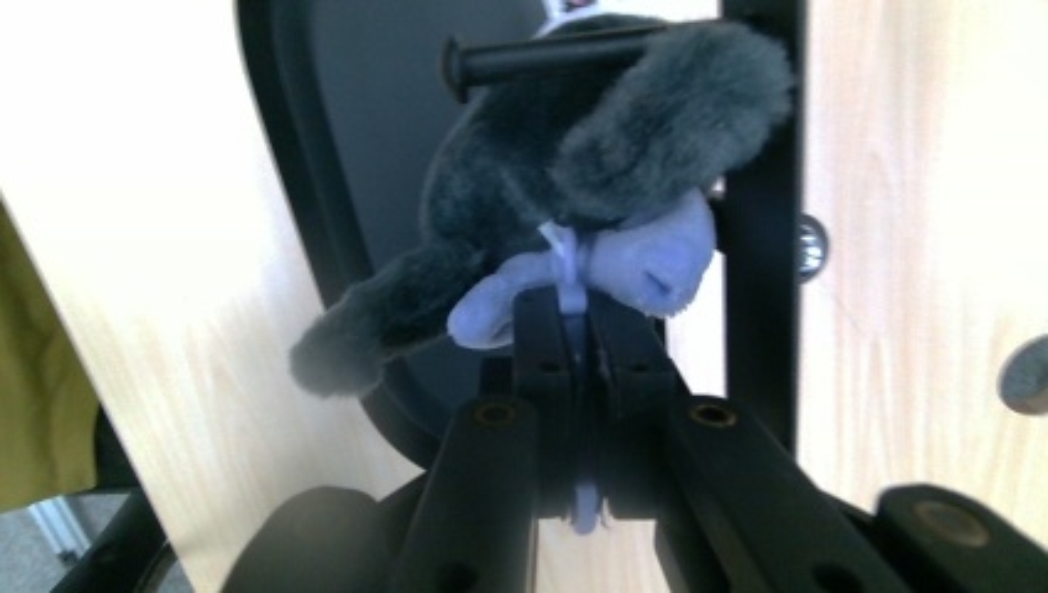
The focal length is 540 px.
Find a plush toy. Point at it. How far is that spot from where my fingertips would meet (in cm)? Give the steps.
Where the fingertips would meet: pixel (565, 337), depth ≈ 11.2 cm
Plush toy: pixel (579, 159), depth ≈ 8.9 cm
Forward = object depth − fingertip depth = 8.9 − 11.2 = -2.3 cm
Right of the fingertips ≈ 0.1 cm
Down from the fingertips ≈ -3.1 cm
Distance = √(forward² + right² + down²) = √((-2.3)² + 0.1² + (-3.1)²) = 3.9 cm
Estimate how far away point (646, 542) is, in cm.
32.5
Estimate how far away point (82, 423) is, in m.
0.37
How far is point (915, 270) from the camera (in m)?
0.27
